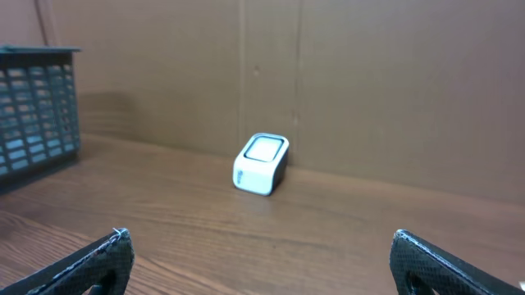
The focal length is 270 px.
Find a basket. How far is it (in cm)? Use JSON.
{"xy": [37, 106], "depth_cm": 55.2}
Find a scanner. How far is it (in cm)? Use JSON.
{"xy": [262, 164], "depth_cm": 53.8}
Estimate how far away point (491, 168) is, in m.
0.520
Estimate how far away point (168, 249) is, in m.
0.397
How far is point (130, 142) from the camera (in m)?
0.843
